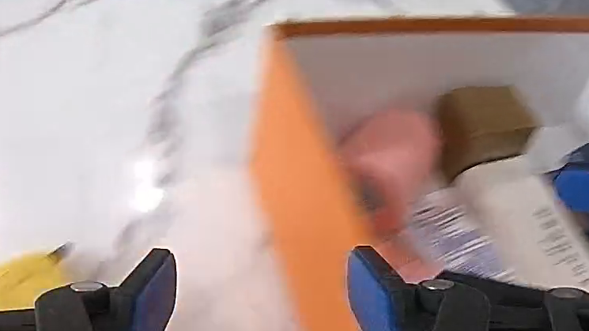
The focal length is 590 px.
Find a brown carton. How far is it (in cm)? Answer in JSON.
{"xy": [486, 118], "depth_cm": 38.0}
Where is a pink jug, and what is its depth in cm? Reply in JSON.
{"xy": [393, 139], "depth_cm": 35.6}
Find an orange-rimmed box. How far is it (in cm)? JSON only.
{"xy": [451, 25], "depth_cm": 35.8}
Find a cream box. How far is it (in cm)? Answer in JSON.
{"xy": [538, 216], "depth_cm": 35.8}
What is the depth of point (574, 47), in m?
0.404
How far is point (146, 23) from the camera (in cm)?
50.8
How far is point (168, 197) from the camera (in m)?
0.373
